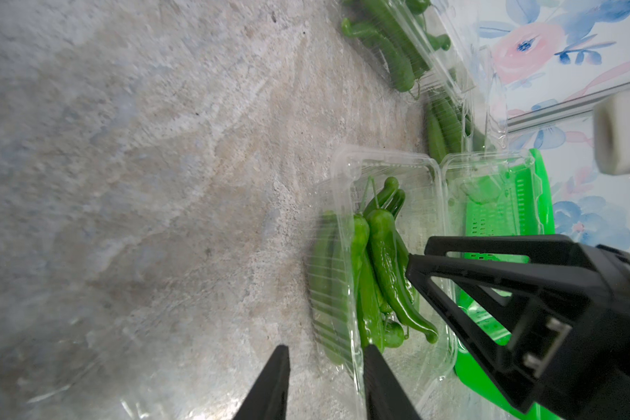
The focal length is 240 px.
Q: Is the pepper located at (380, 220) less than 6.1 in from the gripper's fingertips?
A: Yep
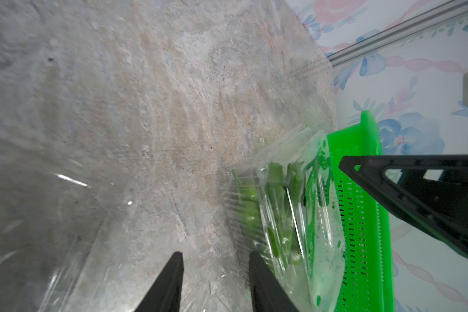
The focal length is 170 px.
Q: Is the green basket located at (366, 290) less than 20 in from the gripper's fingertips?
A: Yep
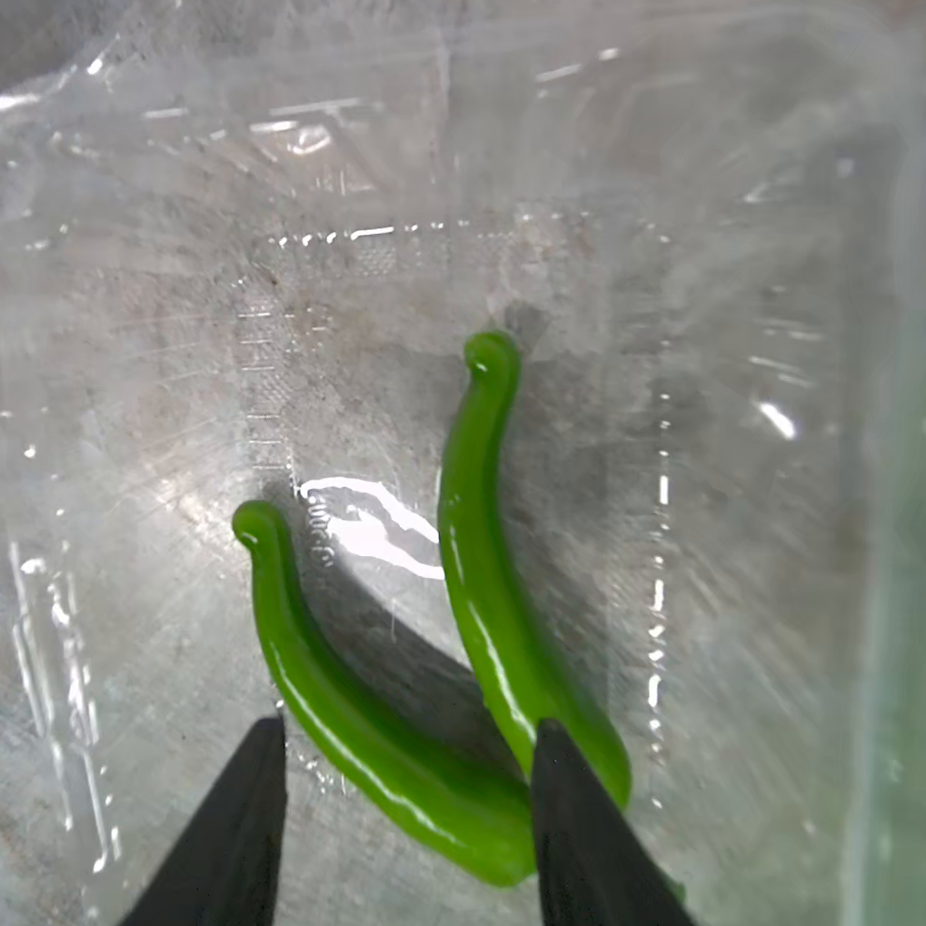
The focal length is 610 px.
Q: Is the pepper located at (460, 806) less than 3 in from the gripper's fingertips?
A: Yep
